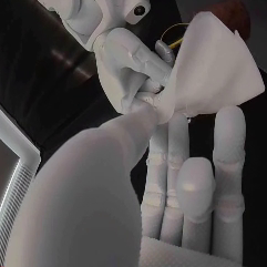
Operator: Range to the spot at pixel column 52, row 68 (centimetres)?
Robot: around 111.3 cm
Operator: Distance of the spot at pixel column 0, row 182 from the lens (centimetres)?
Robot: around 98.7 cm
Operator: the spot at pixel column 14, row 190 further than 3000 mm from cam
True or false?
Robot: false
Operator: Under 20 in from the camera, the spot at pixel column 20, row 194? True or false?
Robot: false
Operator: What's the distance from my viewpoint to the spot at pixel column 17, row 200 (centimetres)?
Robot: around 108.3 cm
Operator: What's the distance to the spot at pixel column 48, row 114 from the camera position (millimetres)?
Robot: around 1331 mm
